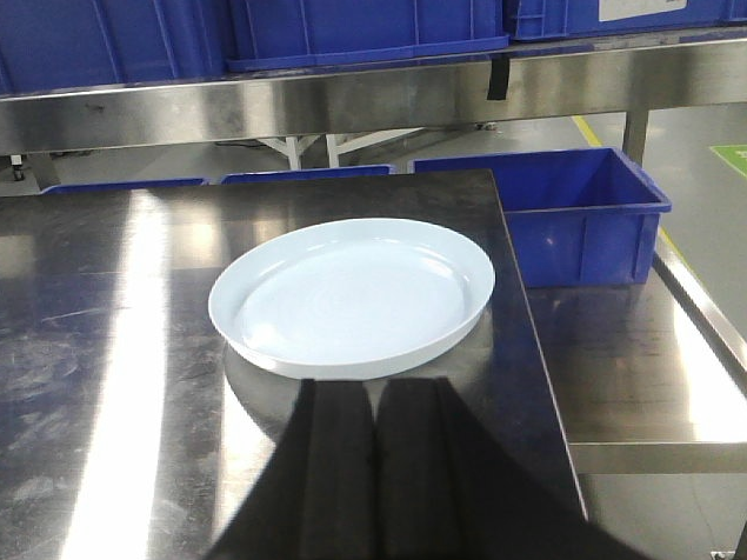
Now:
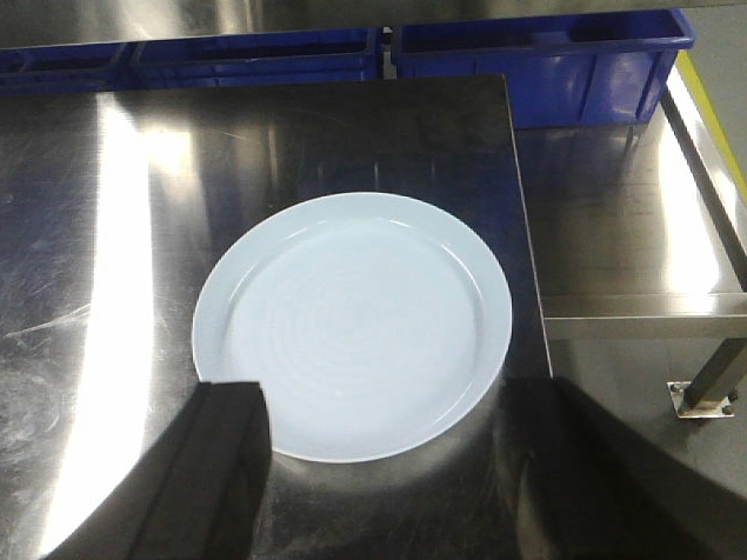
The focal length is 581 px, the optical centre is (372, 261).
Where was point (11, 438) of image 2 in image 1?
[28, 381]
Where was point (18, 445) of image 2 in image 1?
[34, 385]
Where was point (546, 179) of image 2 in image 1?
[553, 327]
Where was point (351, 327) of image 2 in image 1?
[351, 305]
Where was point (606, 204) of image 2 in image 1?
[614, 347]
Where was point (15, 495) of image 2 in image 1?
[22, 418]
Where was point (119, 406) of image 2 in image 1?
[133, 359]
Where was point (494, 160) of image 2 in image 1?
[483, 212]
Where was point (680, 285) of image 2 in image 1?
[698, 415]
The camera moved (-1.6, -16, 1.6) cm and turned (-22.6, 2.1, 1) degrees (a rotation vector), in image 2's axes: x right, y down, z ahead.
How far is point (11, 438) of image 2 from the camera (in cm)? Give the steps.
In image 1: (28, 381)
Lens distortion: small
With the camera's turn undone = (28, 381) rotated by (22.6, -2.1, -1) degrees = (0, 155)
Shift in y = 155 − 438 = -283 px
Pixels from centre = 155 − 261 = -106 px
Depth = (focal length × move down − pixels from centre × move ahead) ÷ shift = (581 × (-16) − (-106) × 1.6) ÷ (-283) = (-9296 − (-169.6)) ÷ (-283) = -9126.4 ÷ (-283) = 32.2 cm
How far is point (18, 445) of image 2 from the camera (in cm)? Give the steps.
In image 1: (34, 385)
Lens distortion: small
With the camera's turn undone = (34, 385) rotated by (22.6, -2.1, -1) degrees = (8, 159)
Shift in y = 159 − 445 = -286 px
Pixels from centre = 159 − 261 = -102 px
Depth = (focal length × move down − pixels from centre × move ahead) ÷ shift = (581 × (-16) − (-102) × 1.6) ÷ (-286) = (-9296 − (-163.2)) ÷ (-286) = -9132.8 ÷ (-286) = 31.9 cm
